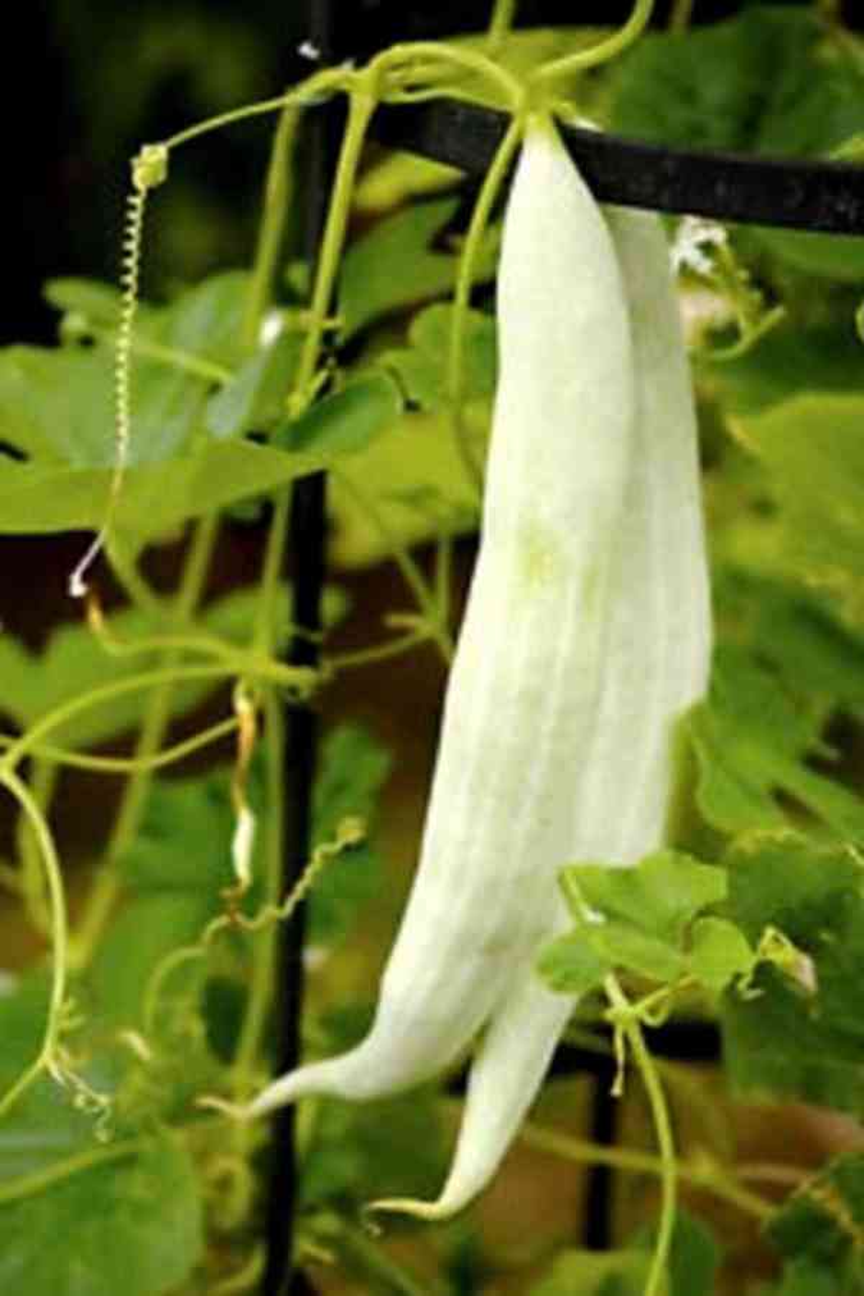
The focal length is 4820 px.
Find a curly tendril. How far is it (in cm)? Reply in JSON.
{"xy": [126, 330], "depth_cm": 94.8}
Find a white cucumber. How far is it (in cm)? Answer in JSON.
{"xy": [625, 707], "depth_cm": 94.1}
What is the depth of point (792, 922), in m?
0.962
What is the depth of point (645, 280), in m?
0.935
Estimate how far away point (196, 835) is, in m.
1.173
